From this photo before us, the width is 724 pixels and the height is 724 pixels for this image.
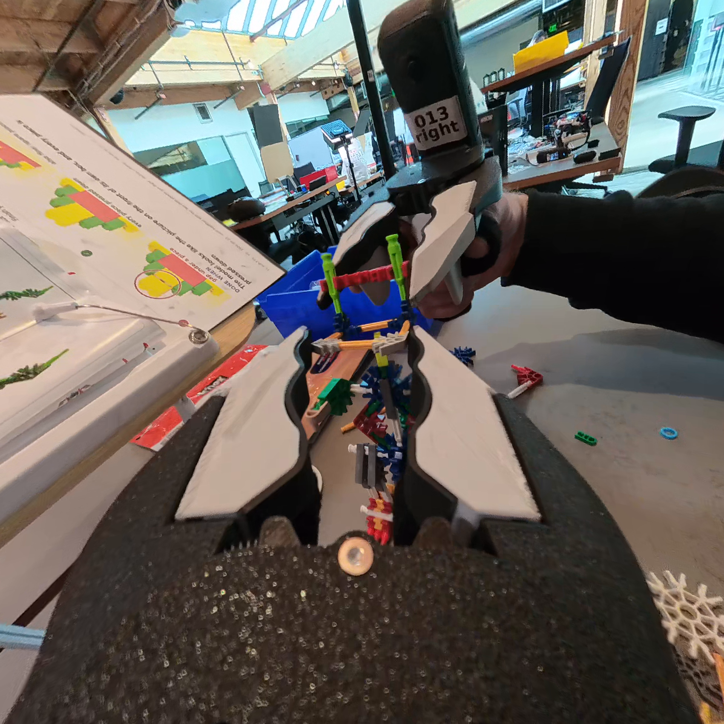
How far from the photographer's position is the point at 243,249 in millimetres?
283

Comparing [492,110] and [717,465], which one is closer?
[717,465]

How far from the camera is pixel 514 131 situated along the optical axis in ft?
8.349

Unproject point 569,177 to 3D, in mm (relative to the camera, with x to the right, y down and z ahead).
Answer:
(808, -718, 1185)

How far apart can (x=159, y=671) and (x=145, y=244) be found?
29.0 centimetres

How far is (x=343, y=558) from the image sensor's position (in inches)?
2.02

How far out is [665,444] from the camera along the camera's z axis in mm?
231

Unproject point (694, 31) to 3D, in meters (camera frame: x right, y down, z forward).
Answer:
(4.219, -4.186, 3.852)

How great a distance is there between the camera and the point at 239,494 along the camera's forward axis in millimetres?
65

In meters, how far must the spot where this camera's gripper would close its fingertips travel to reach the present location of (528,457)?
0.096

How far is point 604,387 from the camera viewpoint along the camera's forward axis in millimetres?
287

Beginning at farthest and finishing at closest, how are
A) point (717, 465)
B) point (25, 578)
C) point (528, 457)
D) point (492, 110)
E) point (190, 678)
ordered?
1. point (492, 110)
2. point (25, 578)
3. point (717, 465)
4. point (528, 457)
5. point (190, 678)

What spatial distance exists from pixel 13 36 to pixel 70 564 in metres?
6.666

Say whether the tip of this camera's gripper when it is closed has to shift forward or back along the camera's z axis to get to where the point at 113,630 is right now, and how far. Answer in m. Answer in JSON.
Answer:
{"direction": "back", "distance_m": 0.106}

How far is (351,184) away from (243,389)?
3322 mm

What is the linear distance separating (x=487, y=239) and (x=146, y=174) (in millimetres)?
310

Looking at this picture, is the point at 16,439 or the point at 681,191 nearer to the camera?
the point at 16,439

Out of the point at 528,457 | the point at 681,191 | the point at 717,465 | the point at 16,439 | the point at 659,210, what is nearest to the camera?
the point at 528,457

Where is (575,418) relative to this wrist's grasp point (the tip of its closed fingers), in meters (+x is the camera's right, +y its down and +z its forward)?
(0.190, 0.066, 0.119)

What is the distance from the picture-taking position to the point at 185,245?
26.1 centimetres

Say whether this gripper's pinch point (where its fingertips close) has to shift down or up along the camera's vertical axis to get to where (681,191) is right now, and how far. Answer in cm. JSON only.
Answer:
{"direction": "up", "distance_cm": 18.8}

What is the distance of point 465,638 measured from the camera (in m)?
0.042

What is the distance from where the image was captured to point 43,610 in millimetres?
276

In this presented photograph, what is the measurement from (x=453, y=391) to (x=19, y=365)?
22.6 cm

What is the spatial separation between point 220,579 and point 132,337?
19.0 cm

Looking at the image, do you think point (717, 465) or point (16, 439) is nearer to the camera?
point (16, 439)

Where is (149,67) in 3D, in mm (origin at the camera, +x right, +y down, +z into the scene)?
(-3474, -4812, 4967)
